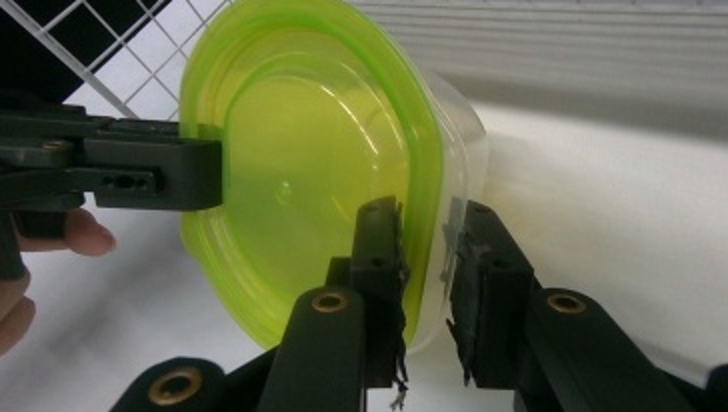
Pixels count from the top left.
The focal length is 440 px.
Distance (the spot at [259, 205], the spot at [211, 305]) (m)	0.081
tub in view	Yes
